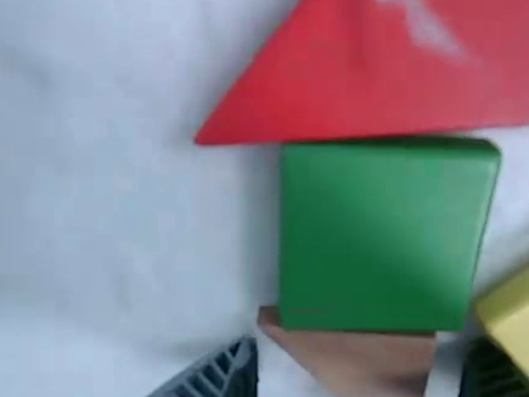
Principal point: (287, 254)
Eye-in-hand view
Question: Give the small brown triangle's coordinates in the camera frame, in m, with axes x right, y down, z forward.
Answer: (0.019, 0.025, 0.117)

Question: camera frame is x right, y down, z forward. where is the green square, in m?
Answer: (0.017, -0.007, 0.098)

